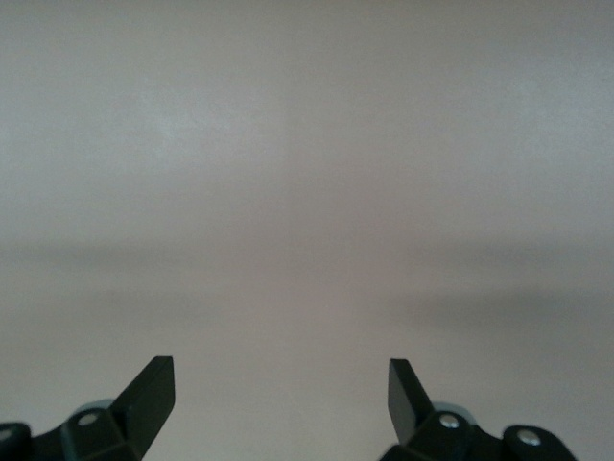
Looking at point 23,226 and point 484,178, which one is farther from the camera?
point 23,226

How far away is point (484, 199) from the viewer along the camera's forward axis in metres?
0.48

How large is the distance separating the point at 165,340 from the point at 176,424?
142 millimetres

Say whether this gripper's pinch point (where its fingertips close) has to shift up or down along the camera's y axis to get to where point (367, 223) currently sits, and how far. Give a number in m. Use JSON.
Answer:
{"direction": "up", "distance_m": 0.071}

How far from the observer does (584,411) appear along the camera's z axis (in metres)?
0.51

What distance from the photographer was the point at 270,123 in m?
0.49

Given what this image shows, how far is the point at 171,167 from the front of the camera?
511 millimetres

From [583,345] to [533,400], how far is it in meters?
0.10

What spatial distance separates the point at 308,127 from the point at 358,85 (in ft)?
0.27

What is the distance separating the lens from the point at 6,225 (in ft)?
1.80

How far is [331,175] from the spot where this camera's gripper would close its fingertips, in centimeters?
35.6

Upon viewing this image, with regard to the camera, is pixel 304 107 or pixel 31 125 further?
pixel 31 125

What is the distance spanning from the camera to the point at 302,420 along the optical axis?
21.83 inches

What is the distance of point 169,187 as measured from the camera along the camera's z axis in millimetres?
516

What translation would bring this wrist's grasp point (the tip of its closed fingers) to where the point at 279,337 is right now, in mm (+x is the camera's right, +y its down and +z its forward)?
(-32, 93, 372)

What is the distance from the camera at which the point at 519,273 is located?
1.597 ft

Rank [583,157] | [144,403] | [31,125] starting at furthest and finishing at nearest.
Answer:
1. [31,125]
2. [583,157]
3. [144,403]

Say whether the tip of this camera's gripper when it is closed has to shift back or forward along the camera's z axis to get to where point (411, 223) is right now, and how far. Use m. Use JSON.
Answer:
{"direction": "forward", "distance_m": 0.326}

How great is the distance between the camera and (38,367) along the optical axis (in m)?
0.58

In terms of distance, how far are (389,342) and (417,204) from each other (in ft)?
0.65

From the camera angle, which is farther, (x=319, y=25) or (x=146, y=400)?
(x=319, y=25)

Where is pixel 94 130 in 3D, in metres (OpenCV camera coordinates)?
(-0.299, -0.142, 0.513)

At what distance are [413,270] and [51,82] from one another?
1.840 feet

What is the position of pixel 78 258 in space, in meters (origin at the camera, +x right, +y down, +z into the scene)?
(-0.344, 0.040, 0.548)

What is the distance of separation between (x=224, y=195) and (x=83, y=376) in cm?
37.5

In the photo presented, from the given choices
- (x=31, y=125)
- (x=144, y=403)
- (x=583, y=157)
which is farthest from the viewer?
(x=31, y=125)

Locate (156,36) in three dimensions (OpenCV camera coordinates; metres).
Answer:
(-0.201, -0.256, 0.484)
